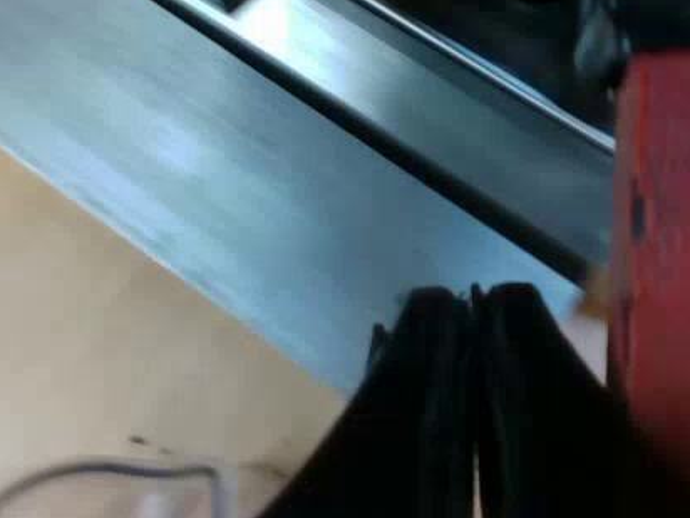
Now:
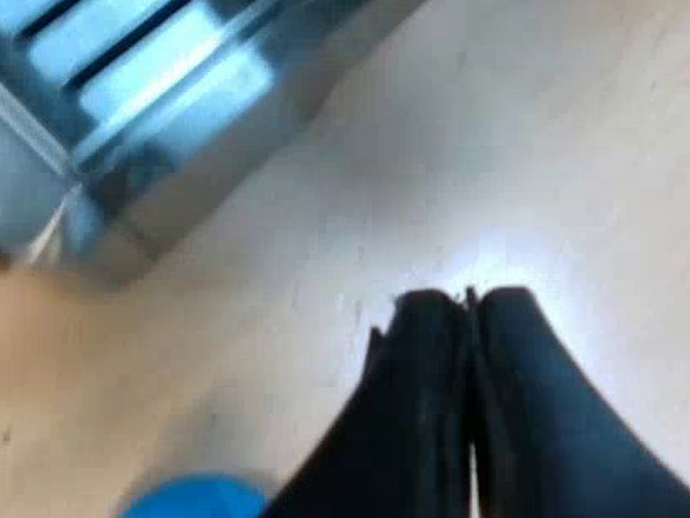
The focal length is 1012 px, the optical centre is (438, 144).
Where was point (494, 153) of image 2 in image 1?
out of view
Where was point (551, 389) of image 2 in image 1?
on the gripper
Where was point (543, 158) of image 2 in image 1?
out of view
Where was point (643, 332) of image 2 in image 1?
out of view
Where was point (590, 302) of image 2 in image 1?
out of view
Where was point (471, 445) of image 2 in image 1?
on the gripper
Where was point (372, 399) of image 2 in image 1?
on the gripper
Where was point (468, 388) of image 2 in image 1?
on the gripper
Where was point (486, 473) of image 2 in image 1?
on the gripper
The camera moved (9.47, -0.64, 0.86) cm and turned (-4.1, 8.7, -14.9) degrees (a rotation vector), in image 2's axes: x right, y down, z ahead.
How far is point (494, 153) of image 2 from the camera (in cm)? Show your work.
Same point in image 1: out of view, so can't triangulate
Depth ≈ 30.2 cm
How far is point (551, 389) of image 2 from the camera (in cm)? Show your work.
Same point in image 1: it moves with the camera, so can't triangulate
Depth ≈ 9.1 cm
